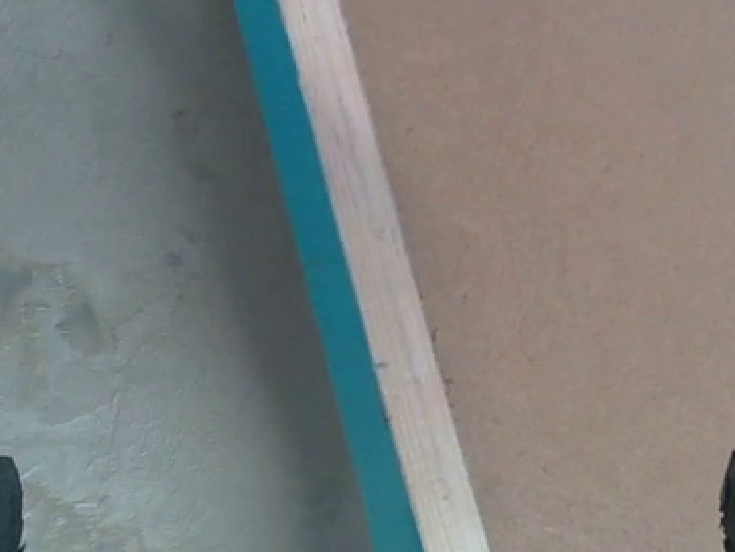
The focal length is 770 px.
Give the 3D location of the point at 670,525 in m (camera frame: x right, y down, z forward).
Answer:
(0.080, 0.065, 0.207)

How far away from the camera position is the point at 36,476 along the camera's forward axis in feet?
0.502

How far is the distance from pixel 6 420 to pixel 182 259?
0.175 feet

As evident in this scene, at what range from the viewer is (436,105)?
0.182 meters

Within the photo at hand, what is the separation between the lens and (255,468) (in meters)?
0.200

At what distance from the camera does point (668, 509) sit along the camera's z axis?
0.680 ft

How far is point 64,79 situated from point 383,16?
72mm

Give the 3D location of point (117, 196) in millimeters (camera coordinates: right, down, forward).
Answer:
(-55, -18, 169)

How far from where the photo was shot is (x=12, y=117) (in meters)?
0.150

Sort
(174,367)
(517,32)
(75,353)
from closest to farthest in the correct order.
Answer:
(75,353) → (174,367) → (517,32)

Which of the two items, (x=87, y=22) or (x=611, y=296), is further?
(x=611, y=296)

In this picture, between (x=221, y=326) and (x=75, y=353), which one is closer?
(x=75, y=353)

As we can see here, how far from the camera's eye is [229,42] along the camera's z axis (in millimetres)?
197

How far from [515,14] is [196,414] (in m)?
0.131

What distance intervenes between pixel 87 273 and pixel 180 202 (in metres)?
0.030

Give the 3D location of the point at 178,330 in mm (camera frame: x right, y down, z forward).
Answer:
(-44, 13, 181)

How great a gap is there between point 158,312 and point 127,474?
0.118ft

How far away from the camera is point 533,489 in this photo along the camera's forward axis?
181 mm

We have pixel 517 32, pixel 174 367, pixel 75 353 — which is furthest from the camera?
pixel 517 32

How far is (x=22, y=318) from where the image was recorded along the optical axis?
0.497 ft

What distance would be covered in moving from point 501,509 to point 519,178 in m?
0.079

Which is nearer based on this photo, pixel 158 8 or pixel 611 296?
pixel 158 8

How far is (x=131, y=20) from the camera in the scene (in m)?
0.172
